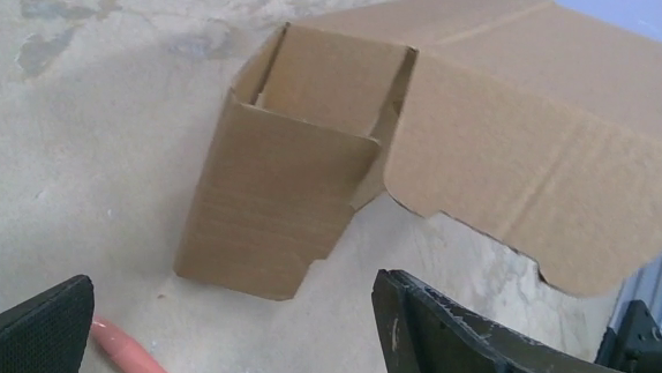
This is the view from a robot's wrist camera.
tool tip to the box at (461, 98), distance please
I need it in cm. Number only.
8
